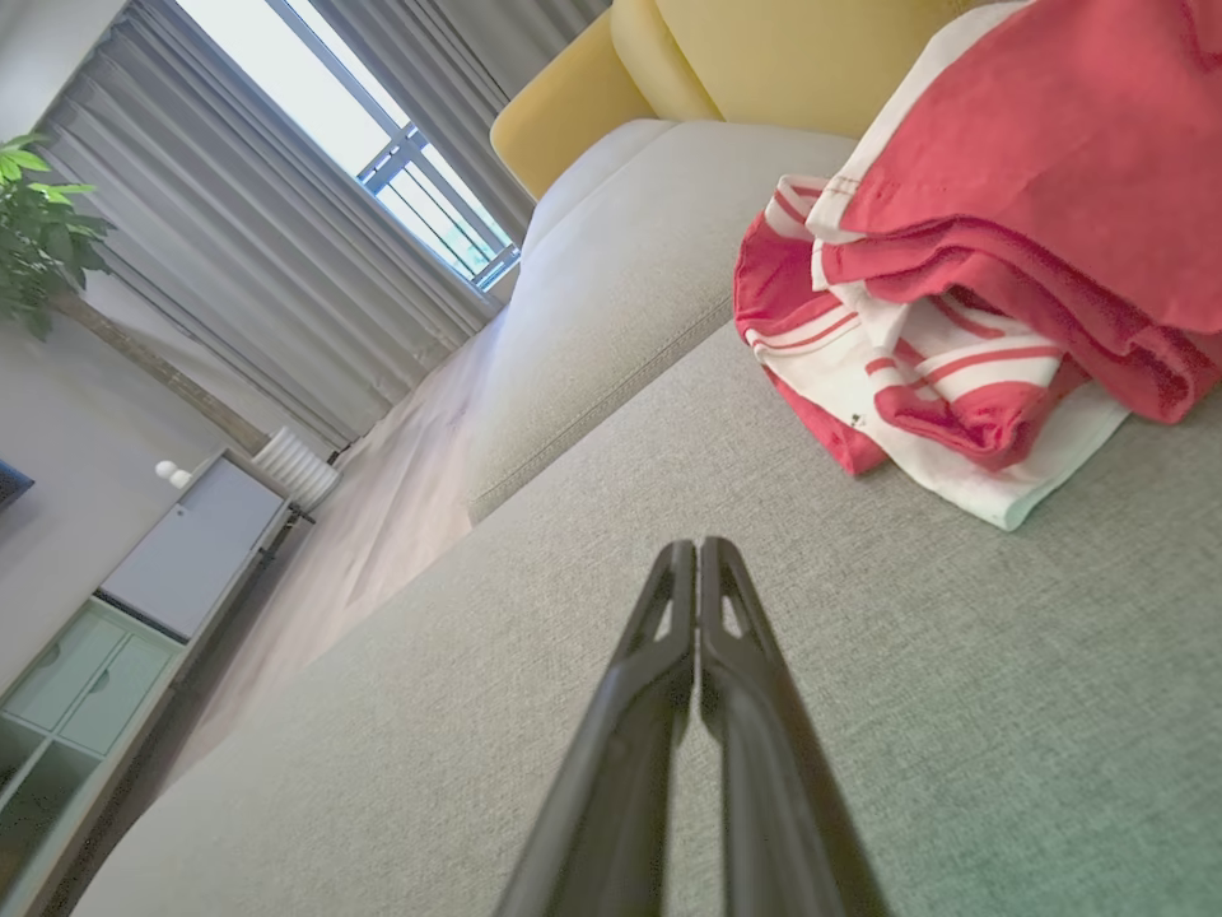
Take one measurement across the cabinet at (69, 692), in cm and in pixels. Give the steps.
Real size ≈ 36.5 cm
Opposite edges: (33, 662), (135, 748)
Size in pixels = sqrt((135 - 33)^2 + (748 - 662)^2) = 133 px
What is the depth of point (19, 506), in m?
2.161
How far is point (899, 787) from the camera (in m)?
0.144
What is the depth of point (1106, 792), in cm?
12.1
